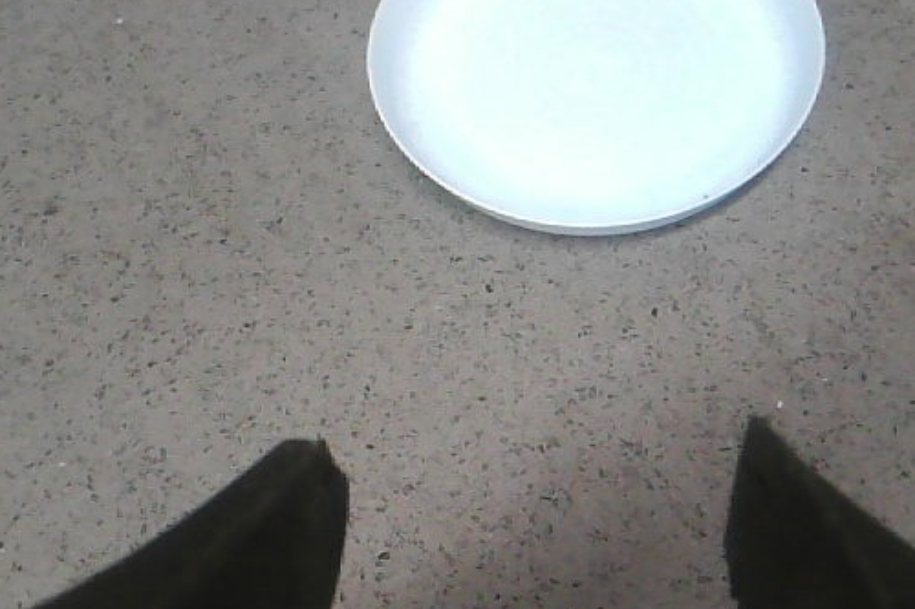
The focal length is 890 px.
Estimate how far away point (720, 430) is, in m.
0.302
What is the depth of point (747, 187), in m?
0.349
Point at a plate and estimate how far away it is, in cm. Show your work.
Pixel: (590, 68)
Edge pixels: (368, 68), (822, 68)
Apparent size = 822 - 368 = 454 px
Actual size ≈ 18.0 cm
Depth = focal length * actual size / apparent size = 890 * 18.0 / 454 = 35.3 cm
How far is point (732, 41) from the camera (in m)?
0.379
